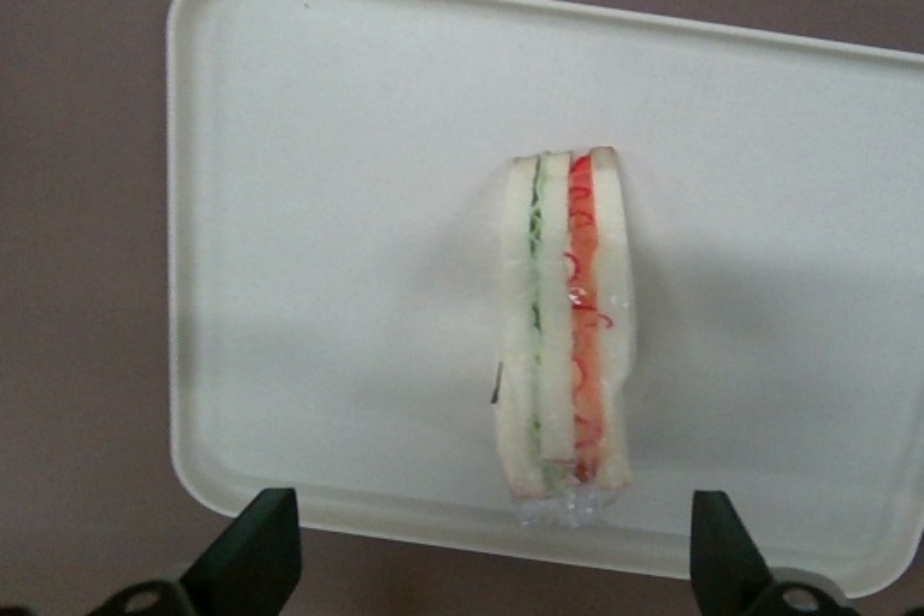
Straight-line distance, gripper fingertips to the tray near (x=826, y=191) in inches?
Answer: My estimate: 8.5 inches.
